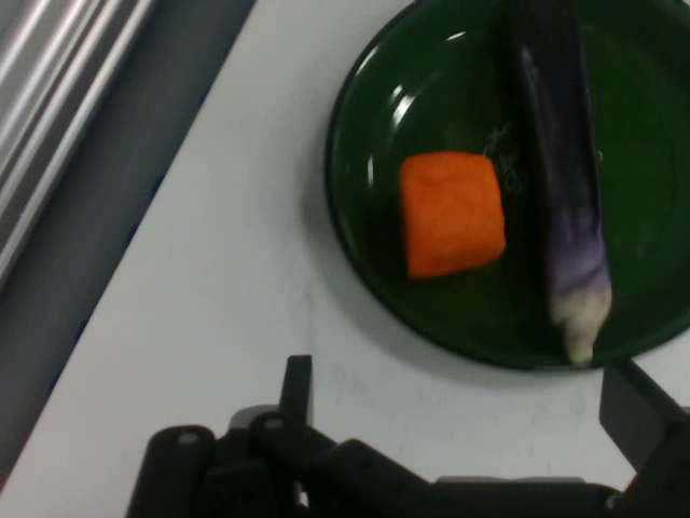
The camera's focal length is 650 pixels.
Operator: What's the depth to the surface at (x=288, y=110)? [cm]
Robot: 38 cm
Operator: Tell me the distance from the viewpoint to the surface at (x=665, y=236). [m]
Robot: 0.33 m
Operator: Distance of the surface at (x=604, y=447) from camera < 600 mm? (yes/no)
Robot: Yes
